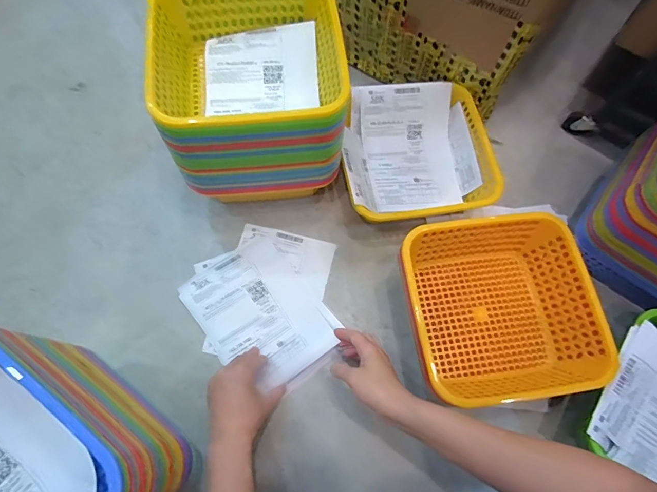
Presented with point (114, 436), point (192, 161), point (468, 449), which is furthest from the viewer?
point (192, 161)

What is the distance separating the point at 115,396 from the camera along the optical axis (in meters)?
0.375

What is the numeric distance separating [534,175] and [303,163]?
0.417 meters

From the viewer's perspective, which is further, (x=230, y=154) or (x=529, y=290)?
(x=529, y=290)

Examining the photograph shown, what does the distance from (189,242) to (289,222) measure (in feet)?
0.530

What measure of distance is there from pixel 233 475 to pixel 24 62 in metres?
0.811

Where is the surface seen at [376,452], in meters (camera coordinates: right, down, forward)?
(0.063, 0.274, 0.508)

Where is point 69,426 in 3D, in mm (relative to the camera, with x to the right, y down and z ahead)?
(-187, 131, 272)

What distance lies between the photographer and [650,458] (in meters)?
0.461

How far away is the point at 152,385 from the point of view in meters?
0.531

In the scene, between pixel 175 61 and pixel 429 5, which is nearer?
pixel 175 61

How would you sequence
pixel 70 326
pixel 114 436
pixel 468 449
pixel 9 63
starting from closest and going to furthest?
pixel 114 436 < pixel 468 449 < pixel 70 326 < pixel 9 63

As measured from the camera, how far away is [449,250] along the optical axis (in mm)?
560

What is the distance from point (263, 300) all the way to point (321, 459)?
0.753 ft

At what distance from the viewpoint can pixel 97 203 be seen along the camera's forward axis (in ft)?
2.049

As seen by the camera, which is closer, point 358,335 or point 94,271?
point 358,335

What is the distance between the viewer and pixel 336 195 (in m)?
0.651

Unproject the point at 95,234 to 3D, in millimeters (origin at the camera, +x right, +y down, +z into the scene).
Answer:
(-369, -17, 608)

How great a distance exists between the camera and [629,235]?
1.589 ft

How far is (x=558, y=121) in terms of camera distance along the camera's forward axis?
729 millimetres

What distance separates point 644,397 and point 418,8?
1.936 feet

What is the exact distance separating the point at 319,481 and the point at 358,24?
694 mm

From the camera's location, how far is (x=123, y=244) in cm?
60.3
